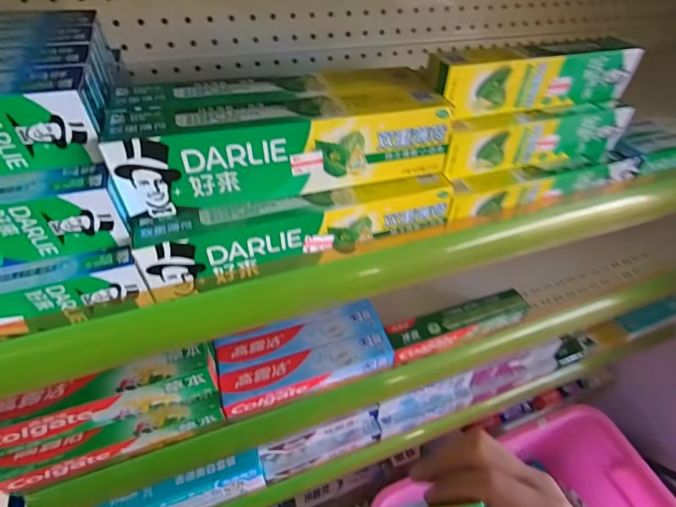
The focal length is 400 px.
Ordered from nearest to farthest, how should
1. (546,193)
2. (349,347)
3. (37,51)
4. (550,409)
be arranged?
(37,51), (546,193), (349,347), (550,409)

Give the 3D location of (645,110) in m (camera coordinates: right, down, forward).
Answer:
(0.666, -0.310, 0.812)

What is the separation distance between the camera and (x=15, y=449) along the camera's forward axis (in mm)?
406

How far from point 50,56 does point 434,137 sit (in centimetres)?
25.5

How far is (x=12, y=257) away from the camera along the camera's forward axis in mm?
255

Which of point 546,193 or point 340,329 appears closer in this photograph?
point 546,193

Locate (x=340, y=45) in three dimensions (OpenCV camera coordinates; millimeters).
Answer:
(5, -288, 550)

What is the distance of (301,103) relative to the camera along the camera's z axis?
0.284m

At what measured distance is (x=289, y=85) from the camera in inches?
12.13

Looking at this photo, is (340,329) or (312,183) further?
(340,329)

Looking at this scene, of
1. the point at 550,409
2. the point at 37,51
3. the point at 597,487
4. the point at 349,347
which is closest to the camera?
the point at 37,51

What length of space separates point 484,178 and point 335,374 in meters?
0.282

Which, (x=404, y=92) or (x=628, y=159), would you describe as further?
(x=628, y=159)

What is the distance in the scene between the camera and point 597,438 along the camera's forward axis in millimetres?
768

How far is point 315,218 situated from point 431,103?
121 mm

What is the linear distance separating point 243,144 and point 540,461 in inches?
40.24

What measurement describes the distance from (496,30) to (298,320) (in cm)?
53.5

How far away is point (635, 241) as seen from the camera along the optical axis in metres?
0.837

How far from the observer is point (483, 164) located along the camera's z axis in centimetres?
33.5

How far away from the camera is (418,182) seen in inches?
12.51

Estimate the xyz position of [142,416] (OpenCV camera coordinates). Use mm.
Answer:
(-204, 170, 432)

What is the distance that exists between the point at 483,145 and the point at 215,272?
0.235 metres

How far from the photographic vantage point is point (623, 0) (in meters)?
0.645
